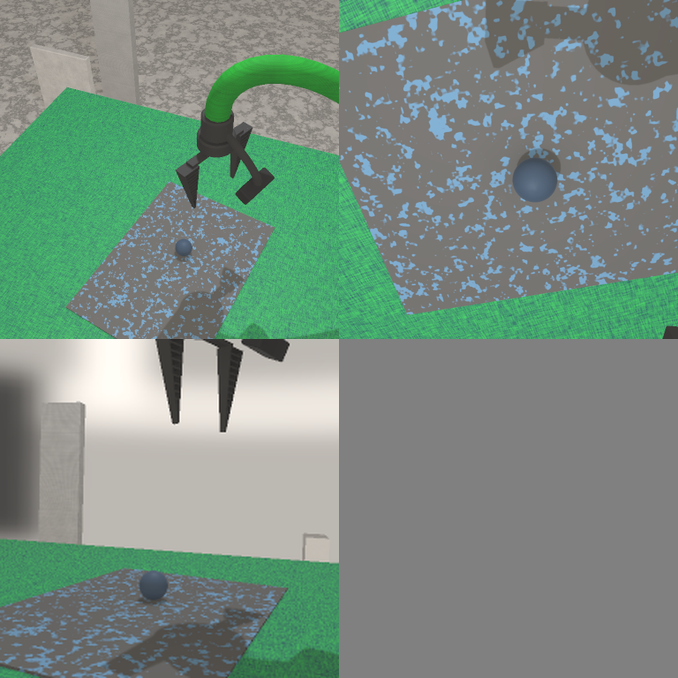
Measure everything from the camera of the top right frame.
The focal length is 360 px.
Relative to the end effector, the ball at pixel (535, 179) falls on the right.
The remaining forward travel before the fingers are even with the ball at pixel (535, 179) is one hundred ninety-five millimetres.
